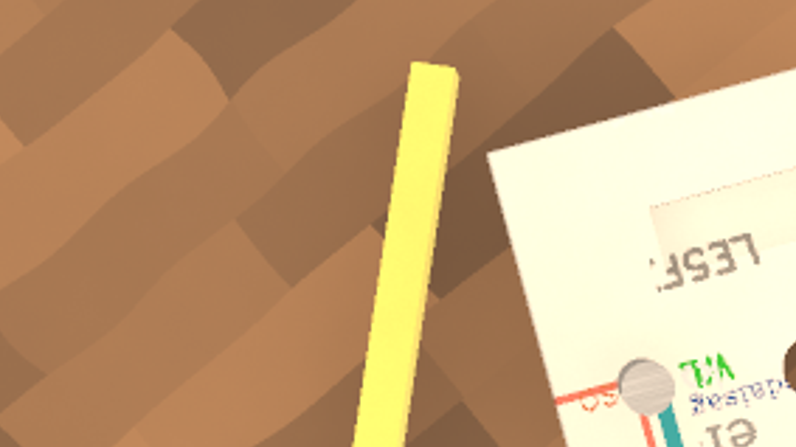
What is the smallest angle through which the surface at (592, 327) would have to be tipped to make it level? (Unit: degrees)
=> 0
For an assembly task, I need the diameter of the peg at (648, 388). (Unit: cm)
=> 1.0
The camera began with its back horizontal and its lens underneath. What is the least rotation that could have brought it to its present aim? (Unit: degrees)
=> 5
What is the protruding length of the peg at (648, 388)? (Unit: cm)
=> 4.3
